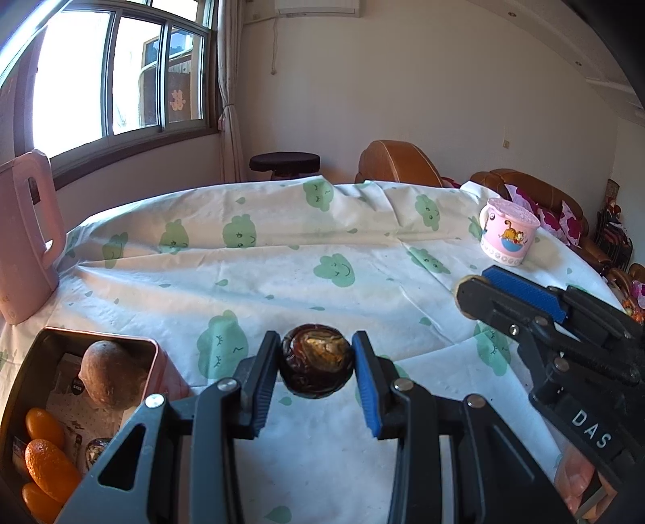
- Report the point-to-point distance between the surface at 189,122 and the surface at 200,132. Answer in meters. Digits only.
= 0.14
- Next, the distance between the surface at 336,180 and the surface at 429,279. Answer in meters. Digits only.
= 2.29
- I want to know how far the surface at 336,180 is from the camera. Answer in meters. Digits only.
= 2.34
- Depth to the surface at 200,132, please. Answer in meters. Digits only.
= 1.58
